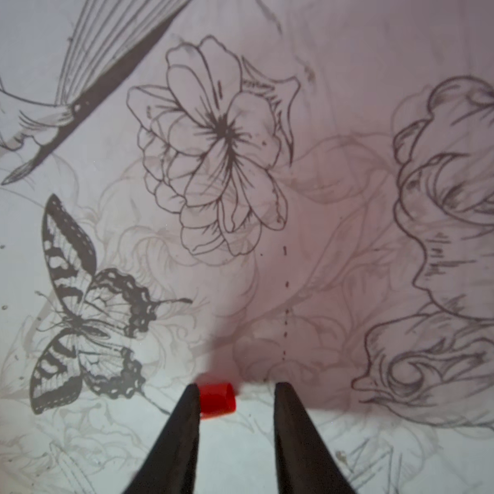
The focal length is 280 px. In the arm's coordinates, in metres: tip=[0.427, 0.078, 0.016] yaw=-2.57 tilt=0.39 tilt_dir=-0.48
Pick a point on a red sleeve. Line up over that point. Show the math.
Red sleeve: pixel (217, 400)
Going straight down, the gripper lands at: (243, 388)
Gap right in the picture ≈ -0.009 m
Gap up in the picture ≈ -0.003 m
Picture right, in the arm's axes = (cos(yaw), sin(yaw)) = (cos(-2.57), sin(-2.57)) = (-0.841, -0.541)
Picture up, in the arm's axes = (-sin(yaw), cos(yaw)) = (0.541, -0.841)
Move = gap right × picture right + gap up × picture up = -0.009 × (-0.841, -0.541) + (-0.003) × (0.541, -0.841) = (0.006, 0.007) m
New position = tip + move = (0.427, 0.078) + (0.006, 0.007) = (0.433, 0.085) m
Length of the move = √(0.006² + 0.007²) = 0.009 m
Lined up before moving (within 0.02 m)? 0.009 < 0.02, so yes
